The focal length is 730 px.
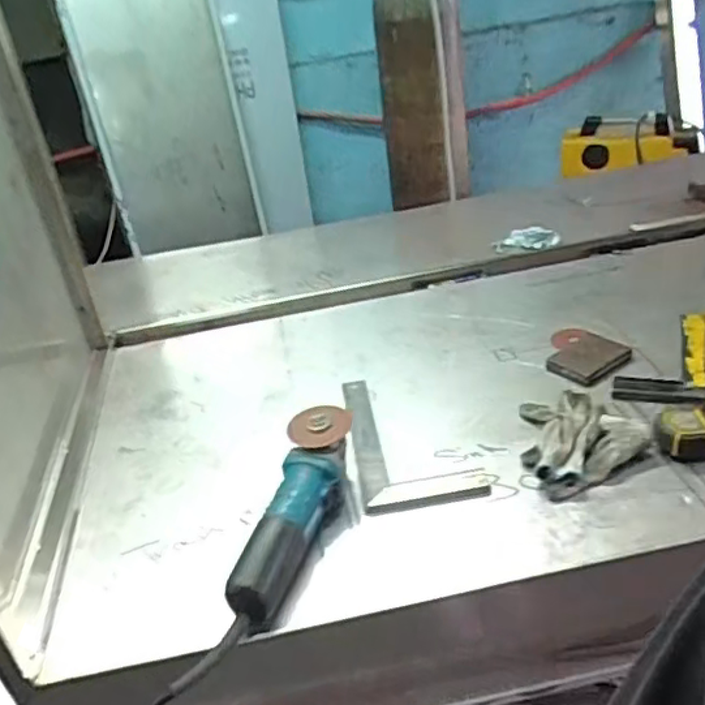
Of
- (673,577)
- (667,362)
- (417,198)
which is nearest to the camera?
(673,577)

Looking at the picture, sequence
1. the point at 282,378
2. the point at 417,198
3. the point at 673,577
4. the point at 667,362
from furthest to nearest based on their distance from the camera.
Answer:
the point at 417,198, the point at 282,378, the point at 667,362, the point at 673,577

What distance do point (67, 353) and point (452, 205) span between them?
3.034 ft

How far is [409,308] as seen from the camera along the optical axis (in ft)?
4.185

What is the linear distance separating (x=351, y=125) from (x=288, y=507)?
1425 mm

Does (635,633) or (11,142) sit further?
(11,142)

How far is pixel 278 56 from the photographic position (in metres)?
1.967

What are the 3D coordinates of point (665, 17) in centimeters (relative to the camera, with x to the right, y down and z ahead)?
(84.2, -90.2, 199.5)

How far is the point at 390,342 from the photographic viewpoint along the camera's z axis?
3.919 ft

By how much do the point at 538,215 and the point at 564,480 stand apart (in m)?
0.913

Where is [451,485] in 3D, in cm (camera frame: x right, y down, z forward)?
(11.8, 15.9, 86.6)

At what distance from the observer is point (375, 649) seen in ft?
2.603

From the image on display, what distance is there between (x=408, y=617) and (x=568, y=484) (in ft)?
0.781

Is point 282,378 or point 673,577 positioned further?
point 282,378

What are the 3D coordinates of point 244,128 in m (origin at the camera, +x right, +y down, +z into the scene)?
(-0.300, -0.620, 2.023)

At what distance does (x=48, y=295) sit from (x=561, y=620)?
2.847 feet

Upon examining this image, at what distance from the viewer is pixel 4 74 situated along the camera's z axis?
1.073 m

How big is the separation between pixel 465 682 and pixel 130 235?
1.571m

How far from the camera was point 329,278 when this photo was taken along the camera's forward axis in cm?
154.1

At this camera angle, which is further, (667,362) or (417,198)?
(417,198)

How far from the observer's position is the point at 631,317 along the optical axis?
1137 millimetres

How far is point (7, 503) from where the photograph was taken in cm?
83.8

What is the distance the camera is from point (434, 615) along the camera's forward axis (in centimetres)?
76.7
